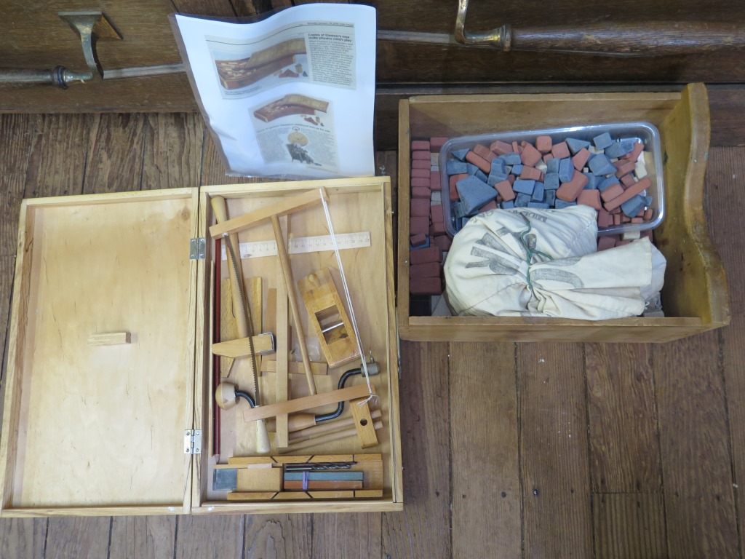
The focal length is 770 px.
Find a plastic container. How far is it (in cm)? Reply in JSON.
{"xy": [560, 135], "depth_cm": 116.8}
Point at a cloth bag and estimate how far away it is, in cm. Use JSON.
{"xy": [548, 268], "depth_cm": 100.8}
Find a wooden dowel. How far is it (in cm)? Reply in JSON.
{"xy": [293, 302], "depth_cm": 111.1}
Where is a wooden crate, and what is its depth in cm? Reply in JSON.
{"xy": [673, 236], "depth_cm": 109.1}
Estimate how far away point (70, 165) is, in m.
1.277
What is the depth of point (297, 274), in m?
1.150
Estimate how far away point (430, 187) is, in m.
1.155
